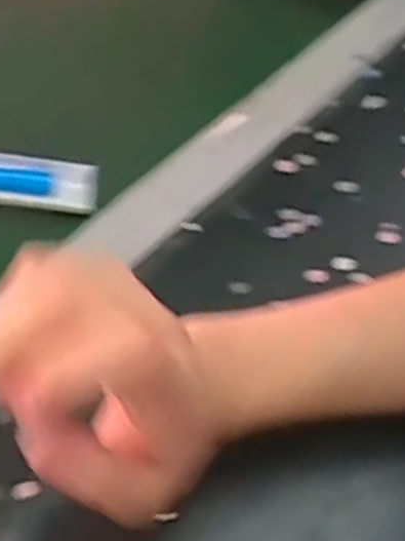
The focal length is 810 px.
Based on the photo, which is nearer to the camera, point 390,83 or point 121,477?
point 121,477

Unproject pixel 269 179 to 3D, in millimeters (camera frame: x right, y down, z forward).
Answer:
(37, -51, 473)

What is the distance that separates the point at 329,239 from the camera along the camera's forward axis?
0.450m

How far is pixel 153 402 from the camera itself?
0.235 m

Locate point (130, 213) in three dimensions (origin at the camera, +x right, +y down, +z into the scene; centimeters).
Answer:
(-4.2, -3.3, 46.6)

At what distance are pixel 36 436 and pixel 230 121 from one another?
306 mm

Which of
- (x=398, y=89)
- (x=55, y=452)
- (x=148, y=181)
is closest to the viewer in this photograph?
(x=55, y=452)

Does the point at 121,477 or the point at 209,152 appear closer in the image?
the point at 121,477

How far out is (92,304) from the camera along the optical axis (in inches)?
9.06

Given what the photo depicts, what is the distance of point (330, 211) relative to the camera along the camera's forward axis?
463mm

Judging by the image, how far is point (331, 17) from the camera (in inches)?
23.09

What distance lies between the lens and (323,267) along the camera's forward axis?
0.438 meters

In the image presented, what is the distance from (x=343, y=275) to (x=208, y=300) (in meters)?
0.073

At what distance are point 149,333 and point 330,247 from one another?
23.8 centimetres

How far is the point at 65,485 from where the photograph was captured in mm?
240

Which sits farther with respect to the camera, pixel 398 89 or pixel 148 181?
pixel 398 89

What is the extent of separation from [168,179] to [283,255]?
85 mm

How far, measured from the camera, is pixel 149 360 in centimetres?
22.4

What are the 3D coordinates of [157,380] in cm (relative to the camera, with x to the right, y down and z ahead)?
(-1.3, 3.2, 23.1)

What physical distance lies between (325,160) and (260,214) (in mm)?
57

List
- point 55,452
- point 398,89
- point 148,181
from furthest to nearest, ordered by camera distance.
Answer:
point 398,89, point 148,181, point 55,452

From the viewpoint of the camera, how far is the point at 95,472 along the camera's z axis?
242 millimetres
